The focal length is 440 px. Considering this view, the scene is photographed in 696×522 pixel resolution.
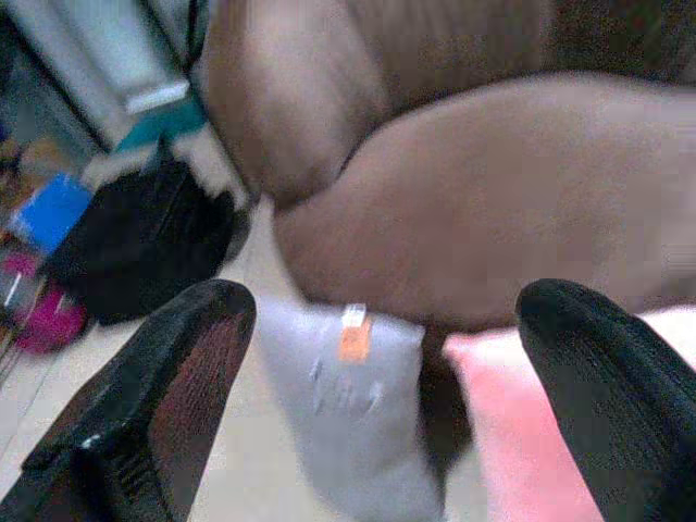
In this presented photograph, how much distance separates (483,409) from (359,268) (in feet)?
0.800

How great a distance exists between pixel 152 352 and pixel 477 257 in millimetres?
541

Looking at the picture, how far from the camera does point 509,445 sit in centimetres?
54.2

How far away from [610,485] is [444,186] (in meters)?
0.607

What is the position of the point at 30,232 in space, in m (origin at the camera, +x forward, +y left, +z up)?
(1.282, 0.919, 0.083)

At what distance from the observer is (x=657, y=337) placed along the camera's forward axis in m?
0.069

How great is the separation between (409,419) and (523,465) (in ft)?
0.502

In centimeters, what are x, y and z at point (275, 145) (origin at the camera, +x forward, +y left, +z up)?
(70.7, 11.9, 18.3)

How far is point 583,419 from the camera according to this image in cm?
7.9

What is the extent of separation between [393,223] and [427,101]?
0.383m

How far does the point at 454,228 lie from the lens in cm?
60.1

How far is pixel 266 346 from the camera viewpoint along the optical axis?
653mm

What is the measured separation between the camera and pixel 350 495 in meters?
0.685

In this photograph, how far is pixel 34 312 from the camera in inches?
46.97

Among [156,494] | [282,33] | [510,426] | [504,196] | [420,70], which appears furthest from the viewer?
[420,70]

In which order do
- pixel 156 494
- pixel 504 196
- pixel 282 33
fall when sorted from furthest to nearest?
pixel 282 33
pixel 504 196
pixel 156 494

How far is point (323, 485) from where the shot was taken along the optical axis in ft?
2.298

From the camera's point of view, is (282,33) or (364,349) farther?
(282,33)

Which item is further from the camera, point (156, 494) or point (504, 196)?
point (504, 196)

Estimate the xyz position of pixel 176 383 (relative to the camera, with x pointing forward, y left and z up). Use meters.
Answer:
(0.066, 0.026, -0.018)

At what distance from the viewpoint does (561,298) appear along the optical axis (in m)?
0.087

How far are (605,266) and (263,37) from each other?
1.960ft

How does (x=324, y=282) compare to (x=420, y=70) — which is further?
(x=420, y=70)
